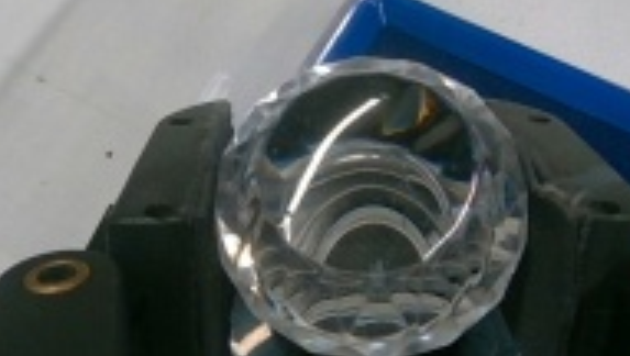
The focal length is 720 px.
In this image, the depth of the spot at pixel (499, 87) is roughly sixteen centimetres.
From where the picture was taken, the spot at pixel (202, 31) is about nineteen centimetres away.
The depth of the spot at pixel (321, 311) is eight centimetres.
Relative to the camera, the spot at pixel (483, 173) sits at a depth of nine centimetres.
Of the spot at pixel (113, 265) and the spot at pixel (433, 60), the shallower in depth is the spot at pixel (113, 265).
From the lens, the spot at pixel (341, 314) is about eight centimetres away.
